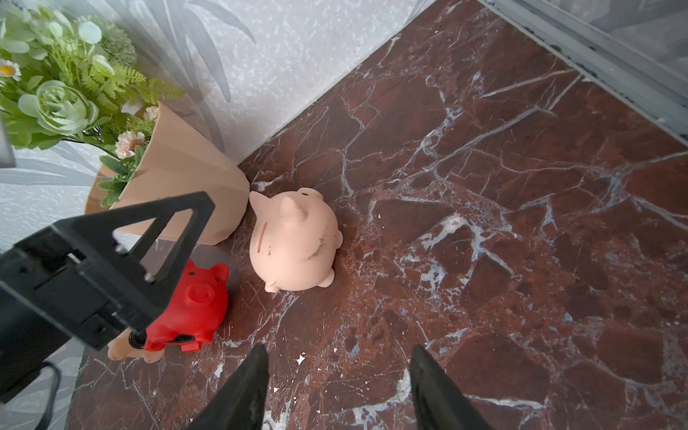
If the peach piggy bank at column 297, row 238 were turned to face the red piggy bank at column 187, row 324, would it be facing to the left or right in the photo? Left.
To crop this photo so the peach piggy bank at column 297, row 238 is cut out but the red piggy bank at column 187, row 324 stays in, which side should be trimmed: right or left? Right.
